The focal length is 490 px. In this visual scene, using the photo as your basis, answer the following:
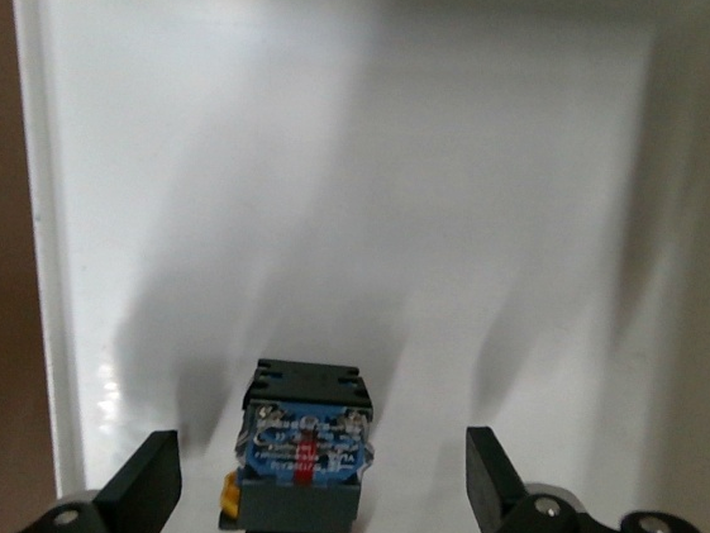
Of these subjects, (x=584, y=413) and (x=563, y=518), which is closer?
(x=563, y=518)

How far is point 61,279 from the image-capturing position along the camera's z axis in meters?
0.160

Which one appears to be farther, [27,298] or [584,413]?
[584,413]

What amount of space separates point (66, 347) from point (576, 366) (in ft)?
0.602

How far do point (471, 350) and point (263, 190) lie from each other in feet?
0.308

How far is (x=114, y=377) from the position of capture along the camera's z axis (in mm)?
171

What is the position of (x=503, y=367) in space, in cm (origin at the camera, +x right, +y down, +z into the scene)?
(5.5, 3.8, 18.3)

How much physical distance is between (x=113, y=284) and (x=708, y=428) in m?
0.211

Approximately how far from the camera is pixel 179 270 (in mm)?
165

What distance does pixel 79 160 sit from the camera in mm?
154

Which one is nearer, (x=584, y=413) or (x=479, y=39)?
(x=479, y=39)

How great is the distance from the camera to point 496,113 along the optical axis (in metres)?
0.164

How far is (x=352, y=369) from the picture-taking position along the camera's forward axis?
0.171 metres

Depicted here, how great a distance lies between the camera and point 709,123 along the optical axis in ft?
0.550

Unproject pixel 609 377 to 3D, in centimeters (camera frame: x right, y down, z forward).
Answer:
(9.8, 4.3, 18.8)

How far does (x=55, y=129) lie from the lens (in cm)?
15.0

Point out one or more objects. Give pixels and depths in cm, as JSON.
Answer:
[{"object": "button", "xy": [304, 448], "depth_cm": 13.9}]
